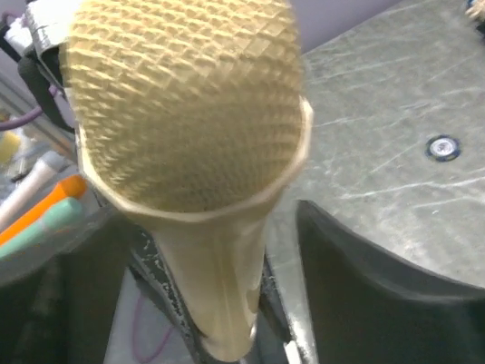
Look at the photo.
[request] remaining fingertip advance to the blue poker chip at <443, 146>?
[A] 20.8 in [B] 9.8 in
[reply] B
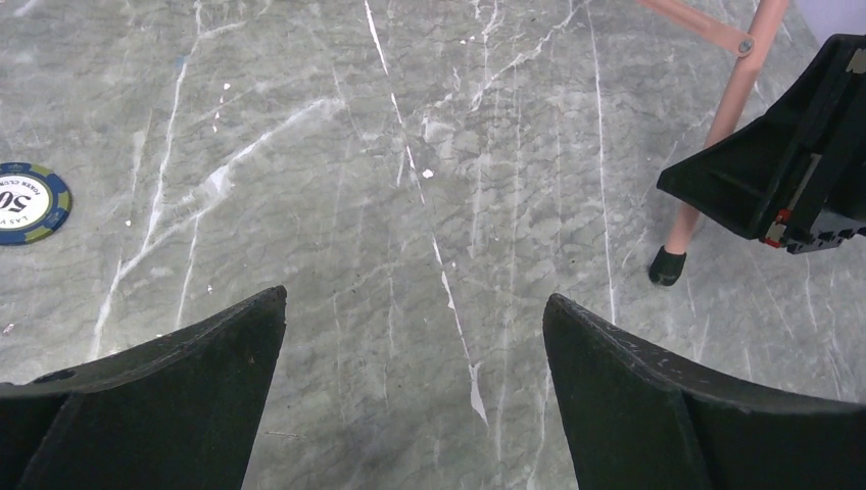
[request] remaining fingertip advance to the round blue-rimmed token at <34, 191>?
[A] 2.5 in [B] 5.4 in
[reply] A
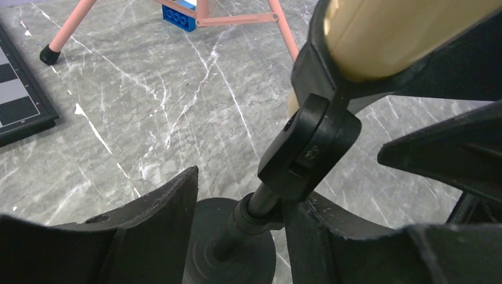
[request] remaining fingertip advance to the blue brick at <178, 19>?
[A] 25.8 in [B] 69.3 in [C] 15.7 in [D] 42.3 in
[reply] C
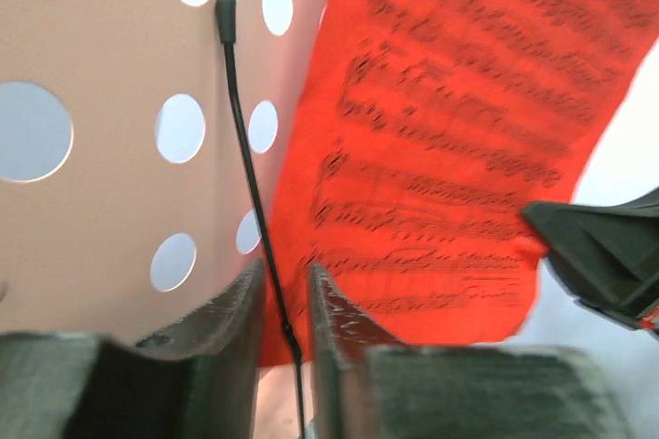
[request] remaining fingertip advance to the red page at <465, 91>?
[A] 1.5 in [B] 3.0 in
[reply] B
